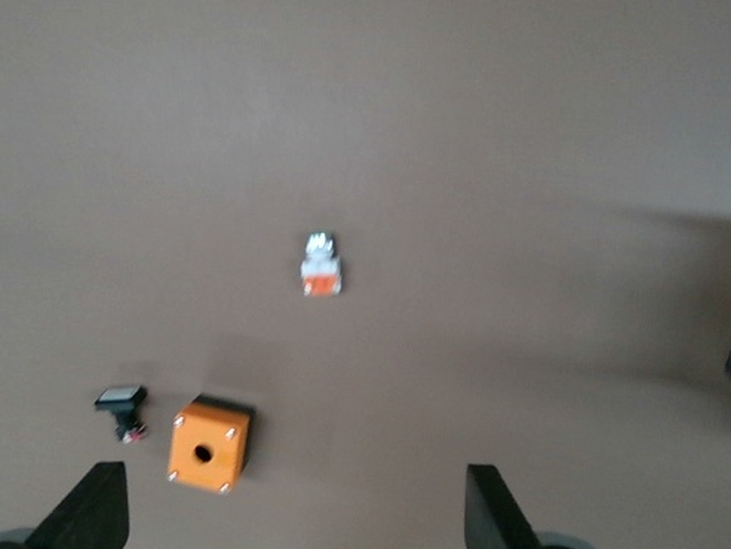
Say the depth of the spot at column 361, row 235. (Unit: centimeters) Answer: The spot at column 361, row 235 is at a depth of 61.2 cm.
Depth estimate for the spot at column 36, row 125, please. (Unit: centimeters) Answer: The depth of the spot at column 36, row 125 is 62.7 cm.
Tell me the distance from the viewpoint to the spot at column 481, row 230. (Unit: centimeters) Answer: The camera is separated from the spot at column 481, row 230 by 60.0 cm.
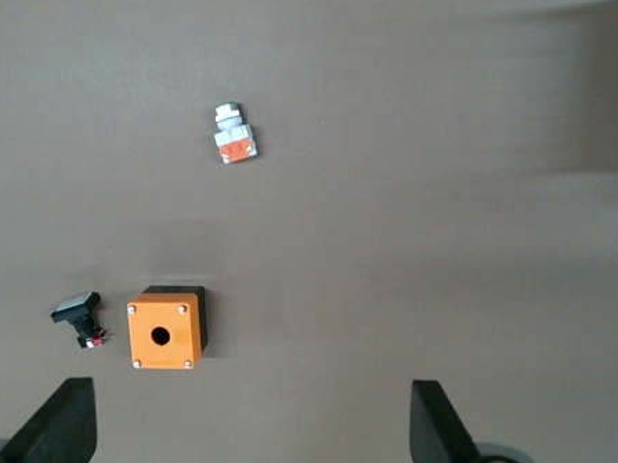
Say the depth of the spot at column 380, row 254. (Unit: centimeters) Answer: The spot at column 380, row 254 is at a depth of 61.7 cm.
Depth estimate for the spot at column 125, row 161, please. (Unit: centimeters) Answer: The depth of the spot at column 125, row 161 is 61.4 cm.
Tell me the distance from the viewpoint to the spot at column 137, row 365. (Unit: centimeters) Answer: The camera is separated from the spot at column 137, row 365 by 59.9 cm.
